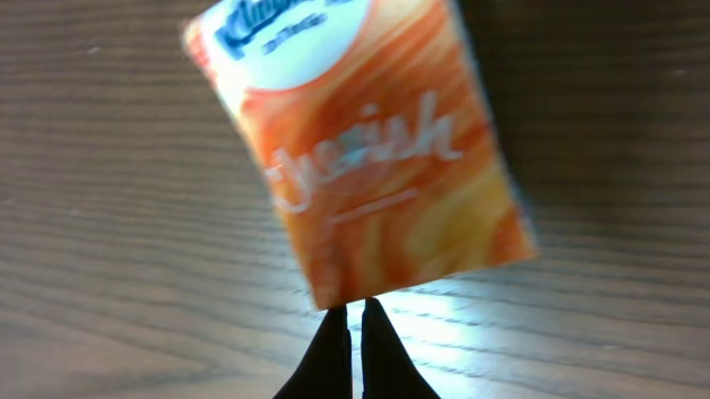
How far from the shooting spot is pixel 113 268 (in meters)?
0.135

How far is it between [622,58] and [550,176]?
0.031 m

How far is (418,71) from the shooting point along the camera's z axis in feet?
0.239

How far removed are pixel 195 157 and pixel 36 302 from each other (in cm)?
10.5

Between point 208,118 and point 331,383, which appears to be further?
point 208,118

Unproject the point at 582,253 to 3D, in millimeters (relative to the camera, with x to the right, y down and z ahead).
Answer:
(60, 14, 97)

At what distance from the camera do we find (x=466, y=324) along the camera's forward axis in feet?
0.360

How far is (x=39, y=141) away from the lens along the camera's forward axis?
12.7 cm

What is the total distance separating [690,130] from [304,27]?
0.090 meters

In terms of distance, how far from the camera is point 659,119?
0.085m

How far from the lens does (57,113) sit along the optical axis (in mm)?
122

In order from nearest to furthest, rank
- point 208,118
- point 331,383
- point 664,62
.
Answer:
1. point 331,383
2. point 664,62
3. point 208,118

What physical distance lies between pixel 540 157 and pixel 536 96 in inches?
0.60

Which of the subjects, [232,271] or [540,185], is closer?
[540,185]

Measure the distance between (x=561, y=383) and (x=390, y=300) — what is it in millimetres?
56

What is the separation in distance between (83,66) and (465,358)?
0.497 feet

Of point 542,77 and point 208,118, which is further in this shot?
point 208,118

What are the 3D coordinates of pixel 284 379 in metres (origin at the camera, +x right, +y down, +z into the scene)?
(-0.025, 0.065, 0.131)

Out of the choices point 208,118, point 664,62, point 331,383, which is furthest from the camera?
point 208,118

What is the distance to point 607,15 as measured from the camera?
0.082m

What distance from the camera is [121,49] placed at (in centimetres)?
11.0

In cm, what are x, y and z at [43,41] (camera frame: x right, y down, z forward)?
(-10.0, -5.1, 11.5)

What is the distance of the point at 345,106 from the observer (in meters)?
0.075
